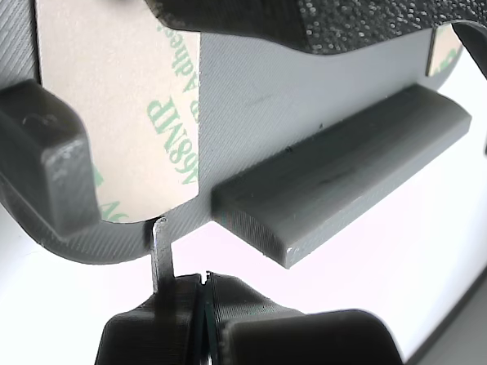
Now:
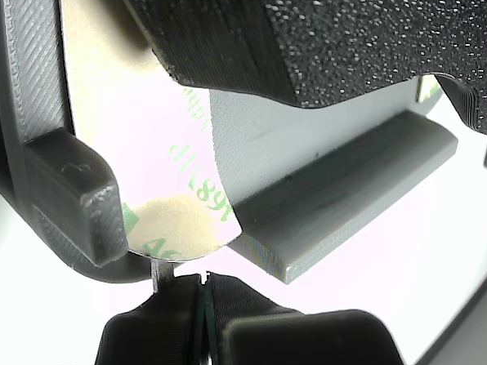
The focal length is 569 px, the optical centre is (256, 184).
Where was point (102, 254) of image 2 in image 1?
[69, 224]
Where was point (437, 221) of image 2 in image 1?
[437, 209]
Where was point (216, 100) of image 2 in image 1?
[210, 56]
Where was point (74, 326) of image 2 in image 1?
[53, 312]
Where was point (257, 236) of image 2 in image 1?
[254, 213]
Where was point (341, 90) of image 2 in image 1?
[361, 33]
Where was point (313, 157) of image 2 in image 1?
[316, 128]
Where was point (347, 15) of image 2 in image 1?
out of view
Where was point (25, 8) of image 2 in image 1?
out of view
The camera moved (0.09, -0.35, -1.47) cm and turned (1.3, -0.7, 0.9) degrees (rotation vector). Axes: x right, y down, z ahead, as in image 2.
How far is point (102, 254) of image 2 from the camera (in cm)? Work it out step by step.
Match in image 1: (69, 224)
Lens distortion: too large to triangulate
Estimated depth ≈ 7.8 cm
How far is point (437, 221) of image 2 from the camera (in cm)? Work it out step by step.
Match in image 1: (437, 209)
Lens distortion: too large to triangulate
Estimated depth ≈ 43.9 cm
